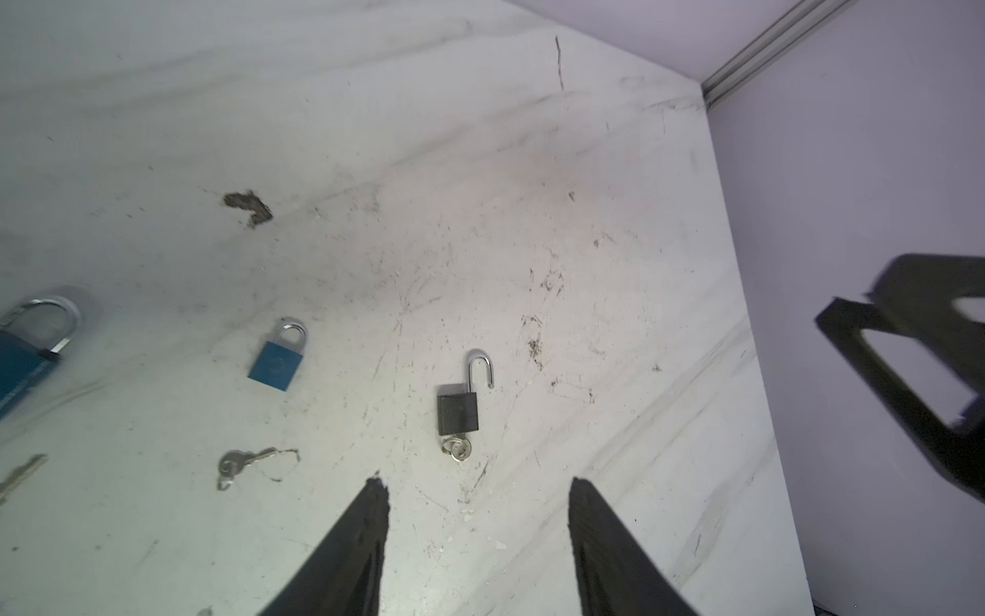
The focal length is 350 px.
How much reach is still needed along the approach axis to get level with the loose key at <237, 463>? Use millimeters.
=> Something like 94 mm.
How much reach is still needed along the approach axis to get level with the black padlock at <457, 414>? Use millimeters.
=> Something like 145 mm.
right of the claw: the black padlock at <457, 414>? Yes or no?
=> No
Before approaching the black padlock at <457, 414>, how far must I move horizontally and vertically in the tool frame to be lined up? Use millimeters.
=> You'd move 18 mm to the left and 106 mm down.
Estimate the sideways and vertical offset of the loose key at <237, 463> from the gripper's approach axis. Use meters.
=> Aligning the claw with the loose key at <237, 463> in the gripper's frame takes 0.154 m to the left and 0.096 m down.
